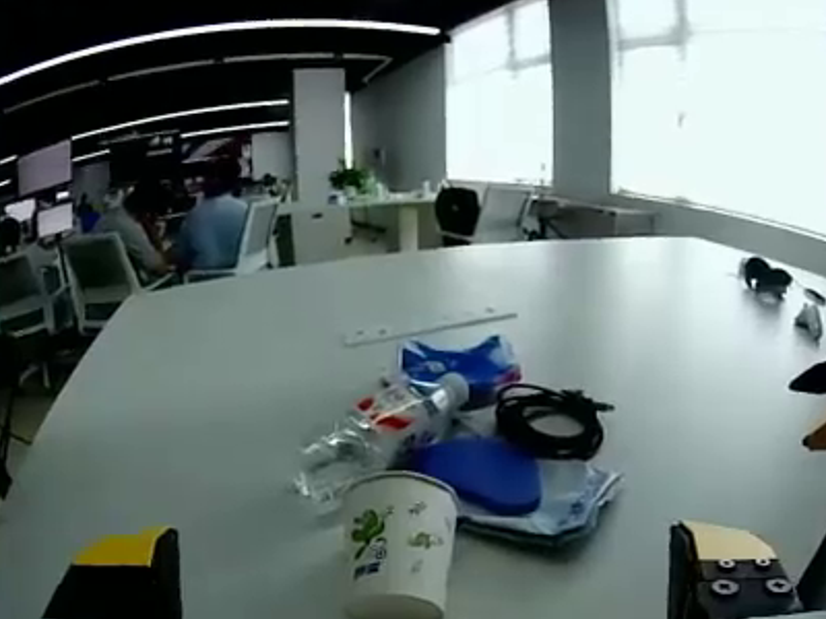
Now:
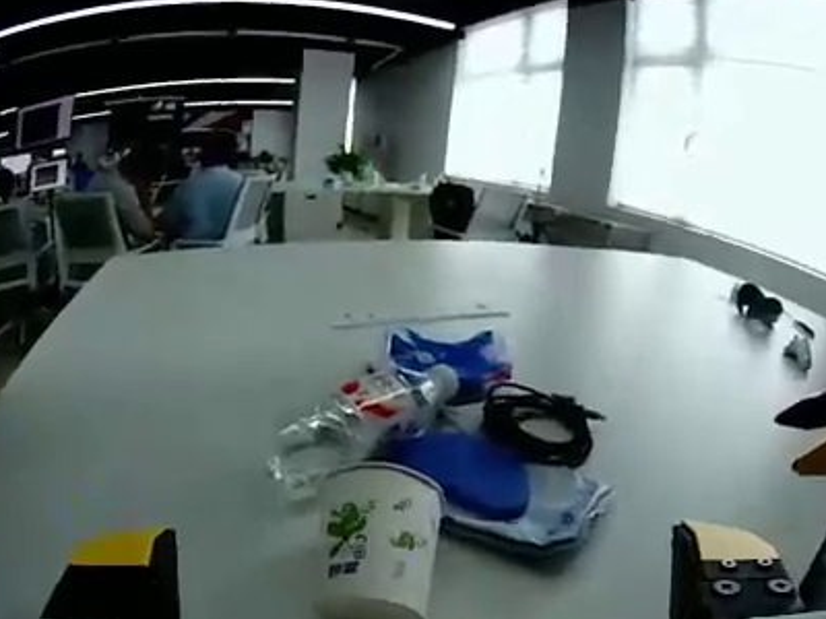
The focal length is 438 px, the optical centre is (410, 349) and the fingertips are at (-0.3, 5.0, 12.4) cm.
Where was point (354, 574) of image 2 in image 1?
[376, 574]
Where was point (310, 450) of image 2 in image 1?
[333, 466]
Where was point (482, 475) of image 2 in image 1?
[495, 475]
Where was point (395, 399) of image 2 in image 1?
[408, 410]
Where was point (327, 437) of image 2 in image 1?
[348, 452]
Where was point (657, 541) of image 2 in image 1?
[663, 528]
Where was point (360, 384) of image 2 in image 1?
[375, 400]
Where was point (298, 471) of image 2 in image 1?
[324, 486]
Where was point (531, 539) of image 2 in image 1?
[543, 531]
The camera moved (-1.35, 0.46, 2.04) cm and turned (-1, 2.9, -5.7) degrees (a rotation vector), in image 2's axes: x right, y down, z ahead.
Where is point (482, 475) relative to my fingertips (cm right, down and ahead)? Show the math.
In image 1: (495, 475)
Lens distortion: small
Corrected for the turn = (495, 475) rotated by (1, -2.9, 5.7) degrees = (460, 472)
Parallax in x = 460 − 482 = -22 px
Pixels from centre = 460 − 410 = 50 px
Depth = (focal length × move right − pixels from centre × move ahead) ÷ parallax = (438 × (-1.35) − 50 × 2.04) ÷ (-22) = (-591.3 − 102) ÷ (-22) = -693.3 ÷ (-22) = 31.5 cm
Right of the camera ≈ 5.4 cm
Down from the camera ≈ 9.5 cm
Offset = (right, down, depth) − fingertips = (5.4, 9.5, 31.5) − (-0.3, 5.0, 12.4) = (5.7, 4.5, 19.1) cm
Is that point where the fingertips would close? no
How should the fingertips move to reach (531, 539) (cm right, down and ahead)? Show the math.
In image 1: (543, 531)
Lens distortion: large, but it mostly cancels out here
Corrected for the turn = (543, 531) rotated by (1, -2.9, 5.7) degrees = (500, 531)
Parallax in x = 500 − 531 = -31 px
Pixels from centre = 500 − 410 = 90 px
Depth = (focal length × move right − pixels from centre × move ahead) ÷ parallax = (438 × (-1.35) − 90 × 2.04) ÷ (-31) = (-591.3 − 183.6) ÷ (-31) = -774.9 ÷ (-31) = 25.0 cm
Right of the camera ≈ 7.7 cm
Down from the camera ≈ 12.0 cm
Offset = (right, down, depth) − fingertips = (7.7, 12.0, 25.0) − (-0.3, 5.0, 12.4) = (8.0, 7.0, 12.6) cm
Is that point where the fingertips would close? no
